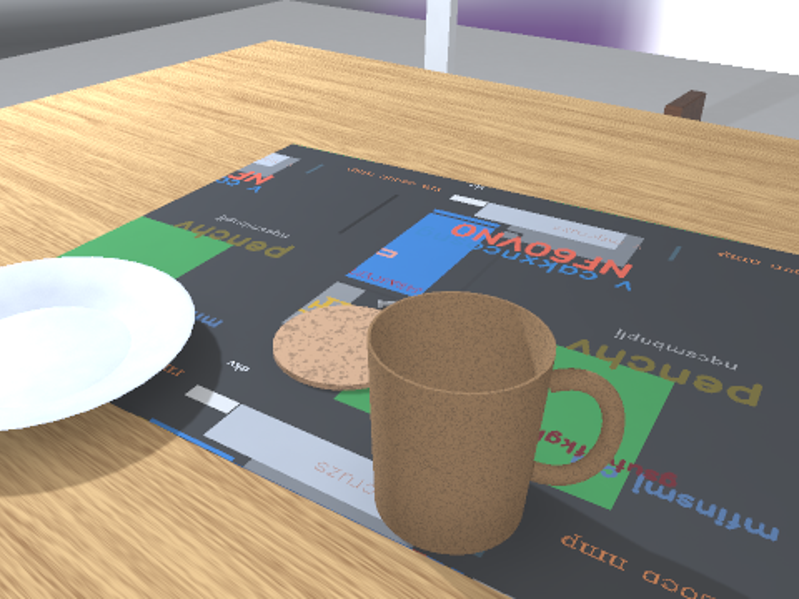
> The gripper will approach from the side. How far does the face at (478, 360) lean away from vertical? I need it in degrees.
3 deg.
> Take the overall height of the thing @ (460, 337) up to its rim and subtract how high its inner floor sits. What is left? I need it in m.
0.089 metres.
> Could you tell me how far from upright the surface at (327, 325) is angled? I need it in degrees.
90 deg.
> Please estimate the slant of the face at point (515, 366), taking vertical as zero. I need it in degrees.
3 deg.
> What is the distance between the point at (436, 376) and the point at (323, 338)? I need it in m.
0.128 metres.
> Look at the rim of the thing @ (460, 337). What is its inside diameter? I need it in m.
0.080 metres.
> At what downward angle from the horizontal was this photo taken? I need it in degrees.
30 deg.
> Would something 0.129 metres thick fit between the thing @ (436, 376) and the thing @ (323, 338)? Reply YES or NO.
NO.
